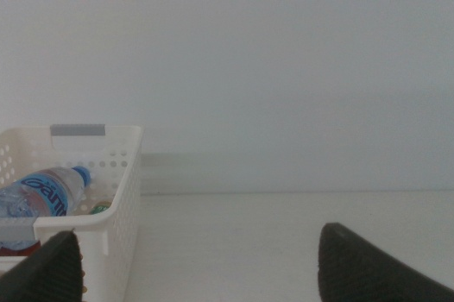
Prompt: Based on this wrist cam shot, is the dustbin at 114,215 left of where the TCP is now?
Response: Yes.

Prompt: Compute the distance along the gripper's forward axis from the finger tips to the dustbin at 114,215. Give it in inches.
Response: About 6.6 in.

